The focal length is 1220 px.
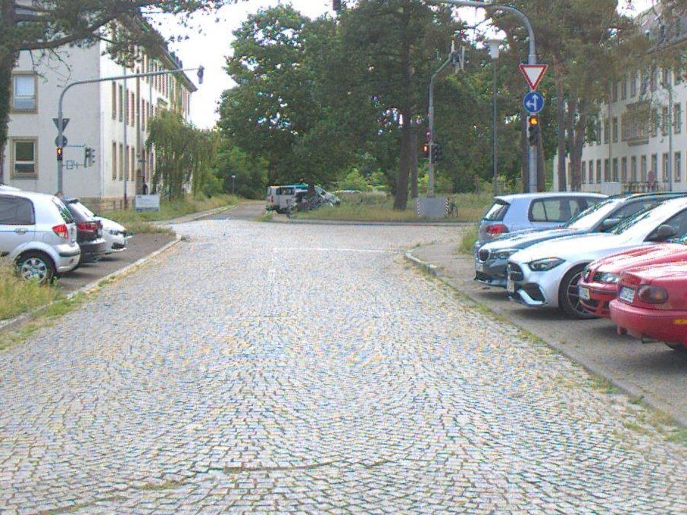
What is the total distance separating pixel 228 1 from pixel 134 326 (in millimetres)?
27921

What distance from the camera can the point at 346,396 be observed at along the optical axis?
29.8 ft

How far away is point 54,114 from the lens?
67.7 metres

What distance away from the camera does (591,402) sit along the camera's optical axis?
922 centimetres

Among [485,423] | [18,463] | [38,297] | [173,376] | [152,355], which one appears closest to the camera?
[18,463]

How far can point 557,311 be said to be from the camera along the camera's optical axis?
15923mm

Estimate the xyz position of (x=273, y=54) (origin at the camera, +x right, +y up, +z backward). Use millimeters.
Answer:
(-4506, 12514, -78478)

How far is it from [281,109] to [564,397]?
6623cm

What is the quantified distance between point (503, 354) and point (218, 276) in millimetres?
10706

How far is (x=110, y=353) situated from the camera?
11.6 metres

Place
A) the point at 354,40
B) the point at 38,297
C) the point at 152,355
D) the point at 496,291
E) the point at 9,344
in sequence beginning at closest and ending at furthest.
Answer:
the point at 152,355, the point at 9,344, the point at 38,297, the point at 496,291, the point at 354,40

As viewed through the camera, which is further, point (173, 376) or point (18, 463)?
point (173, 376)

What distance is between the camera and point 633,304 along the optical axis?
1121cm

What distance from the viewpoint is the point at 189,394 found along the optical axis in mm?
9185

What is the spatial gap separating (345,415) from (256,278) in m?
12.6

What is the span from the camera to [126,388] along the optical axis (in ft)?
31.4

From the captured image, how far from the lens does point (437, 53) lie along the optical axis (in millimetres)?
60177

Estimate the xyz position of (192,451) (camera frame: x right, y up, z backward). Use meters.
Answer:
(-0.88, -1.07, -7.22)

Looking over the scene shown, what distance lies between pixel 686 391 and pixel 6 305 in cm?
849

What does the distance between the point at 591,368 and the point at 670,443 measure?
3277 millimetres

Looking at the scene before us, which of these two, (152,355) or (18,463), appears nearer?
(18,463)

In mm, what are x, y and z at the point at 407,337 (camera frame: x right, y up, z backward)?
(669, -792, -12776)

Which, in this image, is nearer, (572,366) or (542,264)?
(572,366)
